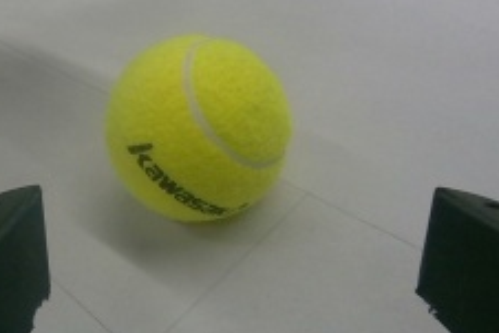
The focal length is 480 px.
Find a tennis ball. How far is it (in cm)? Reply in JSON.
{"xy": [197, 117], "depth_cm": 14.6}
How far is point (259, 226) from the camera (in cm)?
18.5
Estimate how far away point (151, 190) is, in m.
0.16
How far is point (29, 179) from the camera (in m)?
0.22
